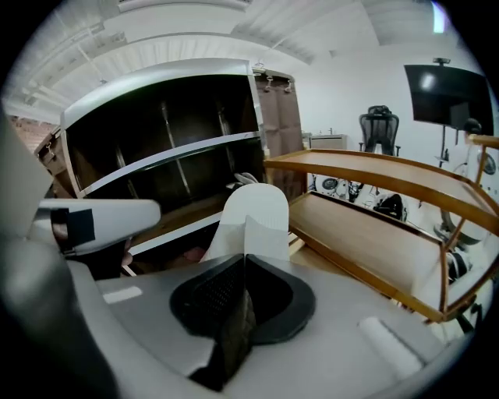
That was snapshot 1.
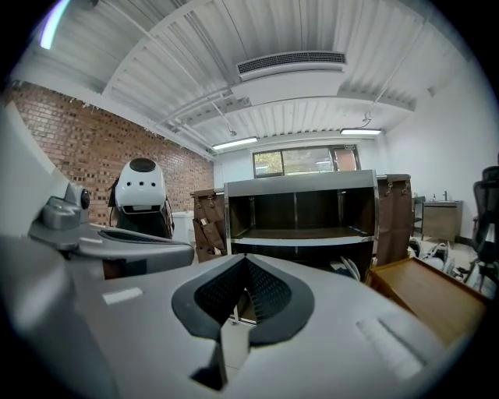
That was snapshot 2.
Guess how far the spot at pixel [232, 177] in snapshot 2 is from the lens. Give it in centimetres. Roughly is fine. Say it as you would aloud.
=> three hundred seventy-six centimetres
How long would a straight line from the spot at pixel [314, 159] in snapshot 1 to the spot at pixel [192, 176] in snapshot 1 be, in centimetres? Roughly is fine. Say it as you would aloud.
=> seventy-three centimetres
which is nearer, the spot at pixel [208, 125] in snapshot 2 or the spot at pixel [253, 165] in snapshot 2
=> the spot at pixel [208, 125] in snapshot 2
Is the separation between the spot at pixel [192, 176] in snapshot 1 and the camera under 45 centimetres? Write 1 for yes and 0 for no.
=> 0
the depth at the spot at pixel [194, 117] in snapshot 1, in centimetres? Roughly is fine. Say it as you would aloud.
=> sixty-five centimetres
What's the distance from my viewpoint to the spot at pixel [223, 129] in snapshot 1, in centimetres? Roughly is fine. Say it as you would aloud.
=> seventy-five centimetres
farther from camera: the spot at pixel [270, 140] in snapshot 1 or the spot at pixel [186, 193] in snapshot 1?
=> the spot at pixel [186, 193] in snapshot 1
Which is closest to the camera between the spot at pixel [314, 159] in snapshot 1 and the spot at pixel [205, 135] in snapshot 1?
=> the spot at pixel [314, 159] in snapshot 1
